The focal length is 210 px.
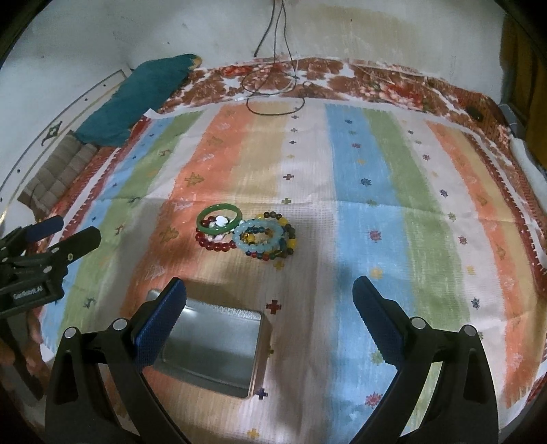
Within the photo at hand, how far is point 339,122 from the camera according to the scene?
47.9 centimetres

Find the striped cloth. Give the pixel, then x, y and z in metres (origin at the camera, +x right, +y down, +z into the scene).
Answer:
(376, 191), at (0.182, -0.057, 0.336)

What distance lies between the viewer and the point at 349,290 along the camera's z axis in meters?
0.250

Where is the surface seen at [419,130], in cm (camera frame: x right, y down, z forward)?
(42.2, -26.8, 45.3)

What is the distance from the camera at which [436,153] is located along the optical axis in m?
0.395

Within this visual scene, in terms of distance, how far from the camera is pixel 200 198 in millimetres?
368

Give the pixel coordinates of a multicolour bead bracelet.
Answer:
(284, 241)

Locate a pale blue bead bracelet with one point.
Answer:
[258, 235]

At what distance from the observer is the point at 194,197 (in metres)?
0.370

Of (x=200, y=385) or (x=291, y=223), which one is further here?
(x=291, y=223)

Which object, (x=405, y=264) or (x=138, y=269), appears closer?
(x=405, y=264)

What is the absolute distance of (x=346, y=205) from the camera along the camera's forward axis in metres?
0.322

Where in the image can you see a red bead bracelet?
(214, 245)

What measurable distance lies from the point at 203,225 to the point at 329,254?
0.660 feet

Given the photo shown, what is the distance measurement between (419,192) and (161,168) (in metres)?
0.560

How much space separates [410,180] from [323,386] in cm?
38.4

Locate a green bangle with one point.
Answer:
(219,222)

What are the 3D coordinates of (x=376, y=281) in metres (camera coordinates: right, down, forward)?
(0.140, 0.078, 0.252)

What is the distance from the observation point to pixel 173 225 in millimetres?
336

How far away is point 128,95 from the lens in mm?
586

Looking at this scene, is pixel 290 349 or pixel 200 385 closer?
pixel 200 385

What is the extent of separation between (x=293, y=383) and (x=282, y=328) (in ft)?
0.236
